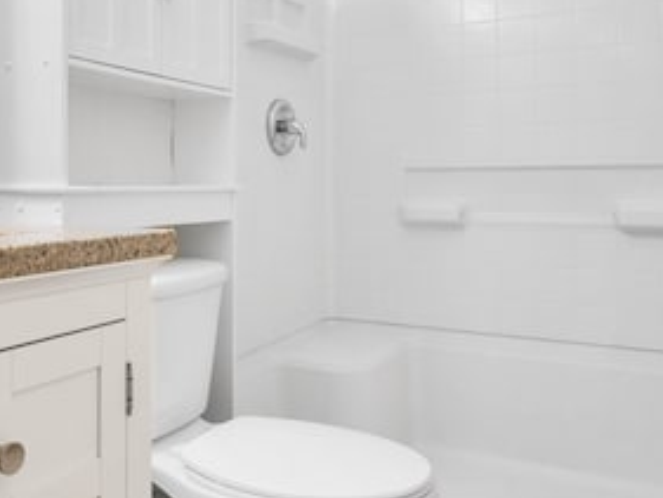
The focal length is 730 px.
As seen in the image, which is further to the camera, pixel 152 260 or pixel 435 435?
pixel 435 435

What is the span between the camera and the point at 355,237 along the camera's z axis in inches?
107

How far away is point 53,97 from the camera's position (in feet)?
4.41

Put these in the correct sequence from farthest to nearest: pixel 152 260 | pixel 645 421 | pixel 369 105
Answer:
pixel 369 105 > pixel 645 421 > pixel 152 260

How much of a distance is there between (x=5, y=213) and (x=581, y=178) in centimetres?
175

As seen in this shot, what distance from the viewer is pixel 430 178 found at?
8.53ft

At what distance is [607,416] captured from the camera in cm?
227

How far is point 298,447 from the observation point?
4.77 feet

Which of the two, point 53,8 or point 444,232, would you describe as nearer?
point 53,8

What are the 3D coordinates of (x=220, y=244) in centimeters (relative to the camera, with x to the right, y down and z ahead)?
(-30, -2, 191)

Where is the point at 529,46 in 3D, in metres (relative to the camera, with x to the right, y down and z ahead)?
(0.64, -0.67, 2.42)

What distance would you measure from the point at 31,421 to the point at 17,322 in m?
0.11

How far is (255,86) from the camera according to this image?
7.46ft

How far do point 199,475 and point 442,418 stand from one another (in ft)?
4.24

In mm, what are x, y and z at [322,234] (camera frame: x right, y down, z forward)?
(-43, -58, 2734)

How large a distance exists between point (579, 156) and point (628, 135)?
0.50 feet

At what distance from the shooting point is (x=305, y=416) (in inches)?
86.5

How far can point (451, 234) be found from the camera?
2560 millimetres

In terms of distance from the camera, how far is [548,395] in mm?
2343

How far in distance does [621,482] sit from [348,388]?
2.67 ft

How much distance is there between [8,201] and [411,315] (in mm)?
1571

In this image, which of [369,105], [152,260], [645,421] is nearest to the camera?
[152,260]

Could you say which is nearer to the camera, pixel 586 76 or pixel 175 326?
pixel 175 326
